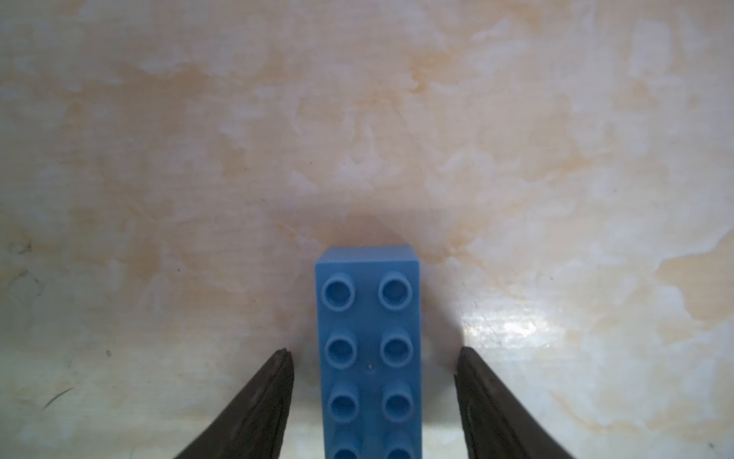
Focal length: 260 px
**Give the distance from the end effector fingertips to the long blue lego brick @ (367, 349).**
0.9 in.

